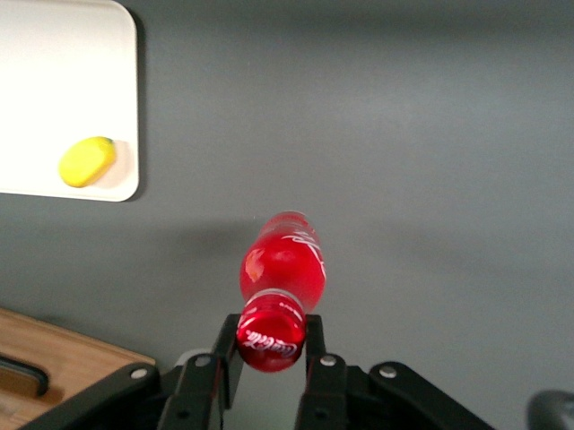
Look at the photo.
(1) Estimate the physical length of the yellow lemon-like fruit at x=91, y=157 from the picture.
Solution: About 3.2 inches.
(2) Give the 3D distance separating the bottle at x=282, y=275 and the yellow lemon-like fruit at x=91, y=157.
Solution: That's roughly 15.4 inches.
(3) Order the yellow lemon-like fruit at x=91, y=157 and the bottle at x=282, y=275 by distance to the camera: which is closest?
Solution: Closer: the bottle
